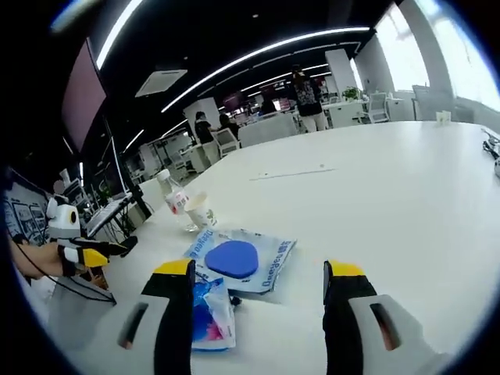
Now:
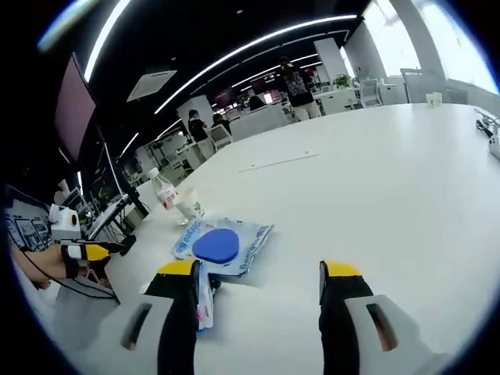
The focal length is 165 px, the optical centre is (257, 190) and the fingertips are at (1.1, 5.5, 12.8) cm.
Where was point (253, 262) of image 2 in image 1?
[278, 280]
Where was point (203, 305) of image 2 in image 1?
[225, 324]
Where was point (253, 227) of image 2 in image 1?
[274, 242]
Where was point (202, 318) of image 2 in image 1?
[224, 337]
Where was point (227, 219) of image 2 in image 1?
[244, 231]
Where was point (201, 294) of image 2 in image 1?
[219, 309]
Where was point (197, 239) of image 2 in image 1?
[210, 249]
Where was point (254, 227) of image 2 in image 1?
[274, 242]
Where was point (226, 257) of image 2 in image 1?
[244, 272]
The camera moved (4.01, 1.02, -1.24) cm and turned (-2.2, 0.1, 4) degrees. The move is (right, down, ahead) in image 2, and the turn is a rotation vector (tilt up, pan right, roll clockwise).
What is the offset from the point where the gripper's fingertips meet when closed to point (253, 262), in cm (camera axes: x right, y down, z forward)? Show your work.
Same point in image 1: (278, 280)
Lens distortion: too large to triangulate
Depth by eye ≈ 23.5 cm
Right of the camera ≈ -0.6 cm
Down from the camera ≈ 11.1 cm
Offset = (right, down, depth) − fingertips = (-0.6, 11.1, 23.5) − (1.1, 5.5, 12.8) = (-1.7, 5.6, 10.7) cm
Between the fingers? no
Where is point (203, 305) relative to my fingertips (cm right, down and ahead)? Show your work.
Same point in image 1: (225, 324)
Lens distortion: too large to triangulate
Depth by eye ≈ 15.6 cm
Right of the camera ≈ -6.5 cm
Down from the camera ≈ 13.9 cm
Offset = (right, down, depth) − fingertips = (-6.5, 13.9, 15.6) − (1.1, 5.5, 12.8) = (-7.6, 8.4, 2.8) cm
Between the fingers? no
